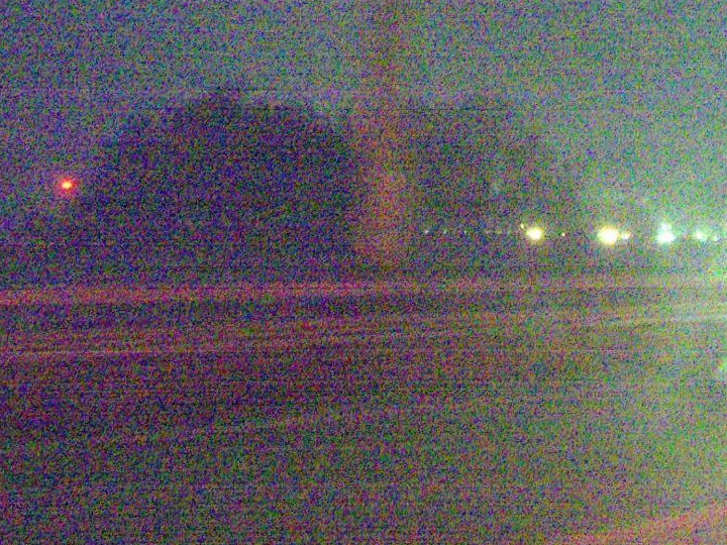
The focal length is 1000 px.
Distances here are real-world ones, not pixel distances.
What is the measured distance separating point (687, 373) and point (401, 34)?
5.66 meters

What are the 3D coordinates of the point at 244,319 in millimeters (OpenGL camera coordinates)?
(-1271, -486, -11049)

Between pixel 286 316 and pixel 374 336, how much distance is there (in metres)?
1.23

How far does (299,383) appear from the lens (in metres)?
11.0

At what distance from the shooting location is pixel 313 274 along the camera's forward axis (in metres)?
13.1

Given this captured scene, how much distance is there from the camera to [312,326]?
11560 mm

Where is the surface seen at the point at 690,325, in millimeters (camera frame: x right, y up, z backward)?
(5154, -796, -15507)

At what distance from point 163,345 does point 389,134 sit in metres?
4.47

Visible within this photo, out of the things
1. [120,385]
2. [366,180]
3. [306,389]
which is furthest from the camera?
[366,180]

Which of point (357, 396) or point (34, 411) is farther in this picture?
point (357, 396)

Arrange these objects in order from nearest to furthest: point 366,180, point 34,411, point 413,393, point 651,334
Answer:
point 34,411 < point 413,393 < point 366,180 < point 651,334

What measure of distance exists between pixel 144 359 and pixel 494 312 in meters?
4.49

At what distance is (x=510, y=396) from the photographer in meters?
10.5

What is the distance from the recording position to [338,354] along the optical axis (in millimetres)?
11942

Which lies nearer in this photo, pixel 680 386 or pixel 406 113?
pixel 680 386

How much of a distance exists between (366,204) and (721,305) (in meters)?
6.39

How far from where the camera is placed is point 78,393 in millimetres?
9899

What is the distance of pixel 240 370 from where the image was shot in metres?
11.5

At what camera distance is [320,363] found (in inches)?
472

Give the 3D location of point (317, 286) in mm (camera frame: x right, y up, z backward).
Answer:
(-520, -153, -11752)

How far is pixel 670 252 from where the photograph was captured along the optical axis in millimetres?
15987

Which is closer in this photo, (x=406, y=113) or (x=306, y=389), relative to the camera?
(x=306, y=389)

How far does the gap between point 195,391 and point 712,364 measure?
22.1 feet
